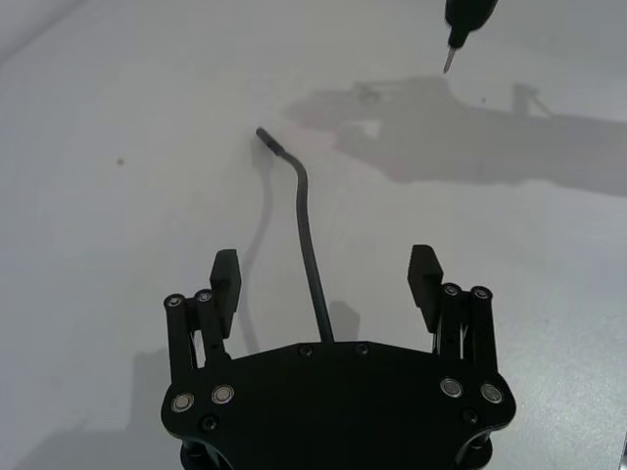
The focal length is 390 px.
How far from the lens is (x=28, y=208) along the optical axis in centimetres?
25.4

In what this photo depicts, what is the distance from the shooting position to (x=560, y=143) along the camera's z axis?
27.6cm

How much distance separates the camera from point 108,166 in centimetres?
27.7

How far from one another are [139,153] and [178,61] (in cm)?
11.1

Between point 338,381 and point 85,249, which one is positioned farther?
point 85,249

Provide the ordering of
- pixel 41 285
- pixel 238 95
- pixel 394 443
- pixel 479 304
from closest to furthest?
1. pixel 394 443
2. pixel 479 304
3. pixel 41 285
4. pixel 238 95

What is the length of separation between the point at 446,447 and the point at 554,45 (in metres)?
0.367

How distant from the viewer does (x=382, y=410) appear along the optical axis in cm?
9.3

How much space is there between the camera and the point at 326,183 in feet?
0.873

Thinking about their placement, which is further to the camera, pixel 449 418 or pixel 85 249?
pixel 85 249

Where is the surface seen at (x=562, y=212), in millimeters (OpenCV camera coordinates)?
(163, -11, 252)

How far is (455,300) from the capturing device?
5.54 inches

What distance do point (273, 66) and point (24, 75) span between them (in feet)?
0.691

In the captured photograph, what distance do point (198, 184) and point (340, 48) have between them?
0.184 meters

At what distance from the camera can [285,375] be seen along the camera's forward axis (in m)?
0.102

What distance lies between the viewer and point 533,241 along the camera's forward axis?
0.245m

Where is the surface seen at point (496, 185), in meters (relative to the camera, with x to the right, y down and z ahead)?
(0.123, -0.030, 0.261)

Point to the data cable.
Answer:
(305,210)
